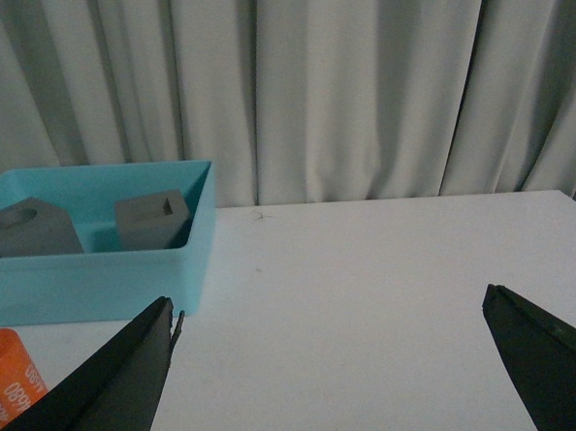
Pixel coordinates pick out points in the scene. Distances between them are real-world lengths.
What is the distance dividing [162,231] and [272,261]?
0.155 m

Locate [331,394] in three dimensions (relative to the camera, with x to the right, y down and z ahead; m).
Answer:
(0.041, 0.170, 0.367)

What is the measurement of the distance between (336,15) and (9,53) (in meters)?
0.441

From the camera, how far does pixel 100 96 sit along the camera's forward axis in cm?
54.8

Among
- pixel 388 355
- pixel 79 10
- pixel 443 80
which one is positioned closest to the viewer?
pixel 388 355

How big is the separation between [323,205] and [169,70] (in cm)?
32.5

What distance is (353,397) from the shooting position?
0.364 metres

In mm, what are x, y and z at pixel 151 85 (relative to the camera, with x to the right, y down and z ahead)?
(-192, -183, 536)

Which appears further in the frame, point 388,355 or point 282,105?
point 282,105

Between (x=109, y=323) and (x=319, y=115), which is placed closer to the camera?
(x=109, y=323)

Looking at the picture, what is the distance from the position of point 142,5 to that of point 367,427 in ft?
1.763

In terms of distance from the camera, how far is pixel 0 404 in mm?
322

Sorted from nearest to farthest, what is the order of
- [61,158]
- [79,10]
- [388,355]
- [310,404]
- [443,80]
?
[310,404]
[388,355]
[79,10]
[443,80]
[61,158]

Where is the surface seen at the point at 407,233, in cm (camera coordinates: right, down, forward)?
(18.3, 2.8, 59.5)

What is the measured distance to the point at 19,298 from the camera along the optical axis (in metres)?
0.413

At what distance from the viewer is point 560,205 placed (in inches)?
25.86

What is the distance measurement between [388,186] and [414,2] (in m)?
0.287

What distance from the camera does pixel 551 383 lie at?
8.0cm

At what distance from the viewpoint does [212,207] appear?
0.589m

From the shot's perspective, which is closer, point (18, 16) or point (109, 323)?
point (109, 323)

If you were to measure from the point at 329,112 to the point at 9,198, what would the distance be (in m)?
0.497

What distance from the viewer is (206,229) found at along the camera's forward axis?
51.3cm

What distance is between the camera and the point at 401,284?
0.497m
